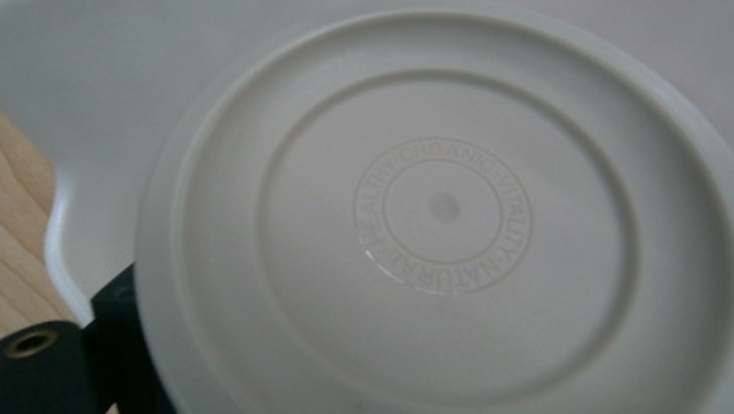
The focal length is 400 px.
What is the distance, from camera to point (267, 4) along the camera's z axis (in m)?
0.104

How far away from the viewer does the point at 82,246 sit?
3.85 inches

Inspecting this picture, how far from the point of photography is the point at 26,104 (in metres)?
0.083

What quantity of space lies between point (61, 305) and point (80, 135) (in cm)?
7.7

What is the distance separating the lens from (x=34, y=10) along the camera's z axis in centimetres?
7.8

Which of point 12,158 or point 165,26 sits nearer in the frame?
point 165,26

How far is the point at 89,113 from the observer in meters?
0.095

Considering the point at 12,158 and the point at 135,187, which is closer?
the point at 135,187

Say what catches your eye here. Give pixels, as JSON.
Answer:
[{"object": "round plate", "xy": [439, 224]}]

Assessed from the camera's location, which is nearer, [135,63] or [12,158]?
[135,63]

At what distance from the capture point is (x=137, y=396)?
0.063 metres

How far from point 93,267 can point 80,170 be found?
2.3 cm

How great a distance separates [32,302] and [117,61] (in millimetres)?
99

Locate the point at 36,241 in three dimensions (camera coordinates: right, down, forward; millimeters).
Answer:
(-123, 13, 151)

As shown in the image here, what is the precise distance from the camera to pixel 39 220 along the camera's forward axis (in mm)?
156

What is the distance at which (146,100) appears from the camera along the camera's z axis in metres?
0.105

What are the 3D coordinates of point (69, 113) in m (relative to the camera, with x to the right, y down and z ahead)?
(-0.067, -0.021, 0.091)

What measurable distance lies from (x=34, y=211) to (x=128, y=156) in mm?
84
